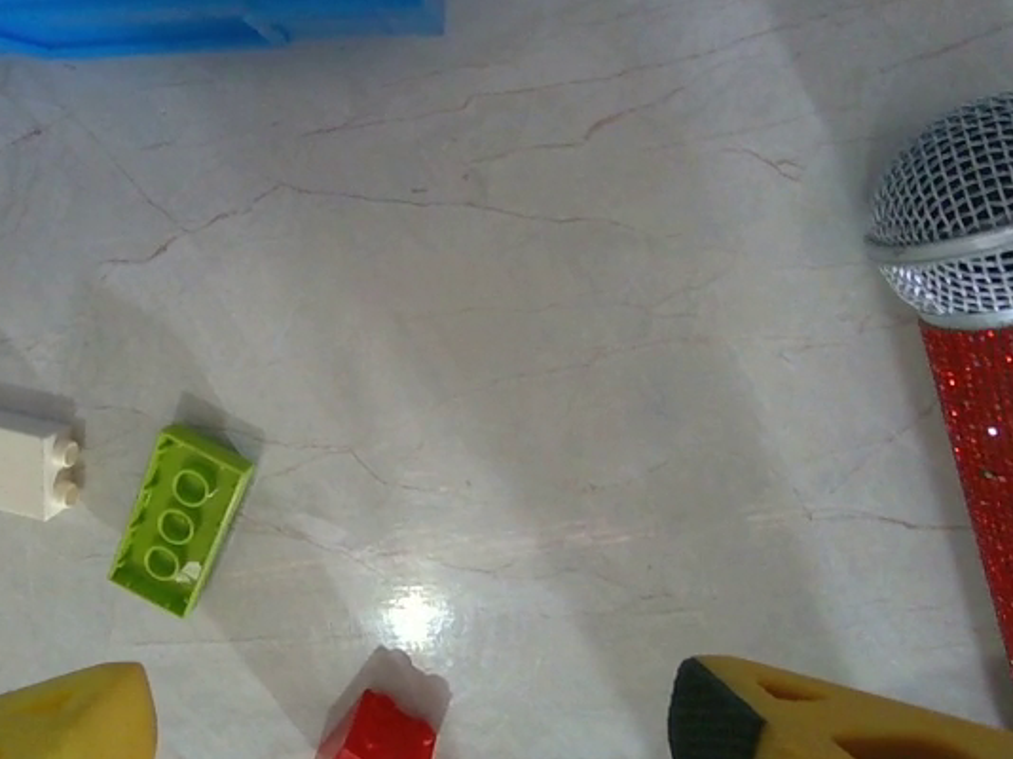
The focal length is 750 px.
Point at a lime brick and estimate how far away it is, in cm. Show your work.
Pixel: (181, 518)
Edges: (136, 497), (227, 537)
Span in pixels = √((227 - 136)² + (537 - 497)²) = 99 px
Actual span ≈ 3.5 cm
Depth = focal length × actual span / span in pixels = 750 × 3.5 / 99 = 26.5 cm
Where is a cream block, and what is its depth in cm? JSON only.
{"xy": [12, 465], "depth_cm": 25.6}
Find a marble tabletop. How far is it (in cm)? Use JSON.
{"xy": [600, 342], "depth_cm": 22.2}
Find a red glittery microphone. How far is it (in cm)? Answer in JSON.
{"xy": [951, 247], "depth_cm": 15.9}
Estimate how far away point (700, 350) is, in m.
0.217
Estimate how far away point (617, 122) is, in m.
0.204
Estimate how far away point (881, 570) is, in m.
0.225
